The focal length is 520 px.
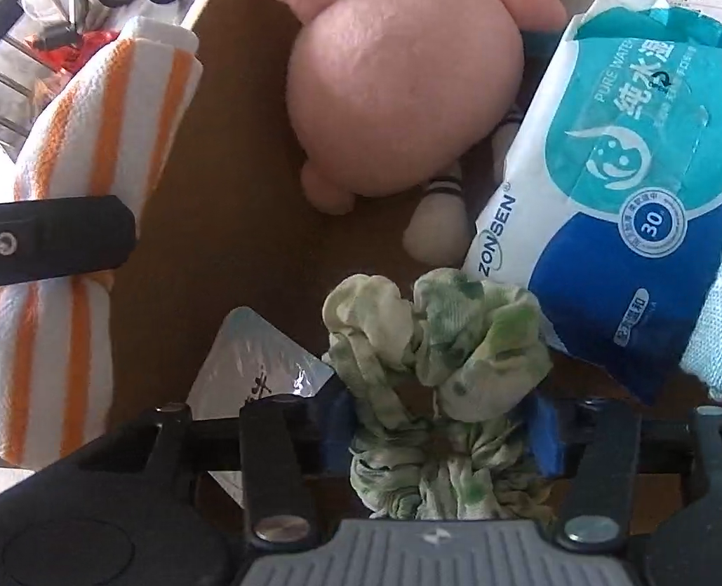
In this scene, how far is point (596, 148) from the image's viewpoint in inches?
5.44

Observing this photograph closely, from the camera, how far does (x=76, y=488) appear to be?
0.063m

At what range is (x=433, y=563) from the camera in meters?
0.053

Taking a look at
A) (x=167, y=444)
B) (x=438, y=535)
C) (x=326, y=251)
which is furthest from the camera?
(x=326, y=251)

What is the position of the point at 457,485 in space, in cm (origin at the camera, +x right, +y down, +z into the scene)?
(2.0, 4.3, 10.9)

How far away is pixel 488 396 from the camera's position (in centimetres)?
10.4

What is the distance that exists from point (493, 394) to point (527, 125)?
0.091m

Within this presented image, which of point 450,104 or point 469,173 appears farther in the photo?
point 469,173

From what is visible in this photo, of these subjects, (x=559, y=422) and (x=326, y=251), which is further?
(x=326, y=251)

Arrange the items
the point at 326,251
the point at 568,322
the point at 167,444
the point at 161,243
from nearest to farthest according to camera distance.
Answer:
the point at 167,444 → the point at 568,322 → the point at 161,243 → the point at 326,251

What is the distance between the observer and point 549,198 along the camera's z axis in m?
0.145

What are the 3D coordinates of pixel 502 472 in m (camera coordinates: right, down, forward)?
(0.031, 0.041, 0.110)

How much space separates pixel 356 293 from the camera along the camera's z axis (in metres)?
0.115

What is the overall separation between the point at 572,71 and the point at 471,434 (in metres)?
0.114

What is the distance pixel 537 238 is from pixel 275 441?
0.329 feet

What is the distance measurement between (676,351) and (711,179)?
0.166ft

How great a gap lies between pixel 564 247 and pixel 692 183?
0.043 meters

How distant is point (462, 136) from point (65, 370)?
0.468 feet

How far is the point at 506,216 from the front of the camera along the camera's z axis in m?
0.153

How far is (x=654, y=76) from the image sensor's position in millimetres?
131

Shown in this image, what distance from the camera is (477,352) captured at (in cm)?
10.5

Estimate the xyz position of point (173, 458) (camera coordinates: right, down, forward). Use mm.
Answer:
(-30, 26, 75)

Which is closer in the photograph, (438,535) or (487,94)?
(438,535)
